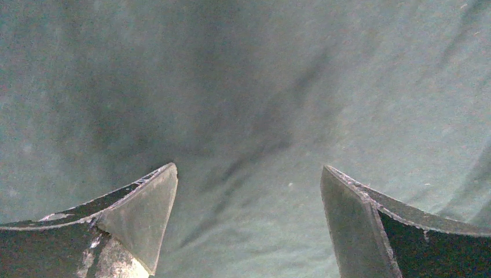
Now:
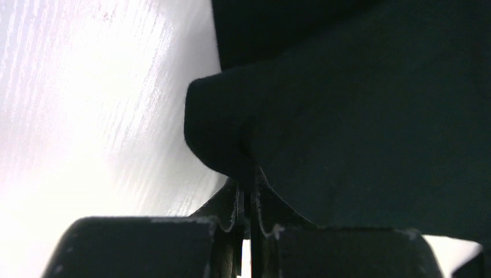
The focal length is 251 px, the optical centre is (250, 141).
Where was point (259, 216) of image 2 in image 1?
on the gripper
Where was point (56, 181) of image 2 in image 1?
out of view
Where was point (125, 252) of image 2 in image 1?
on the gripper
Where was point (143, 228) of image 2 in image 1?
on the gripper
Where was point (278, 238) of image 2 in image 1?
on the gripper
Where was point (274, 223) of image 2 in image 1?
on the gripper
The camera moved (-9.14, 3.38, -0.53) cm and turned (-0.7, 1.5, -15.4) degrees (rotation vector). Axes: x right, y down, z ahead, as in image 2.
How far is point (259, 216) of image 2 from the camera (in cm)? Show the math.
Match in image 1: it moves with the camera, so can't triangulate
Depth by eye ≈ 7.7 cm
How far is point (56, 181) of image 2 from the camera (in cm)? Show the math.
Match in image 1: out of view, so can't triangulate
Depth by eye ≈ 14.5 cm
